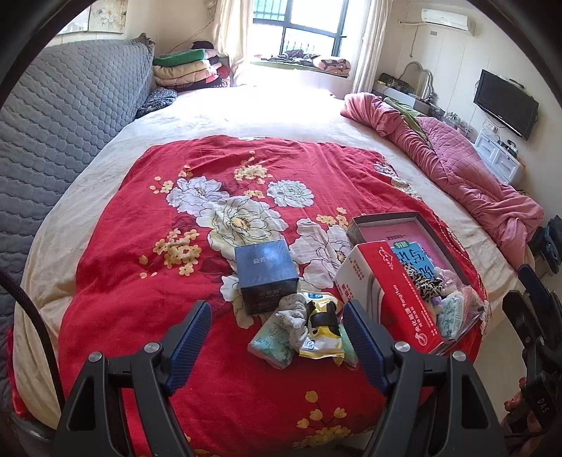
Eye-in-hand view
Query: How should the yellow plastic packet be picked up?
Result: Pinch it gently, without crushing it.
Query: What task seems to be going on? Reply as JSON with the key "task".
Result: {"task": "sorting items on a bed into or out of an open box"}
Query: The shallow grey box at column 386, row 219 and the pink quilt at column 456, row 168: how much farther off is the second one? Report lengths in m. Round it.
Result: It's 0.18 m farther away.
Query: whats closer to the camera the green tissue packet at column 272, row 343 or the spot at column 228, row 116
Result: The nearer one is the green tissue packet at column 272, row 343.
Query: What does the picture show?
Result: A gripper's view of a bed with a red floral blanket, holding a dark blue box, some packets and an open box full of items, with a wall-mounted TV and a window behind.
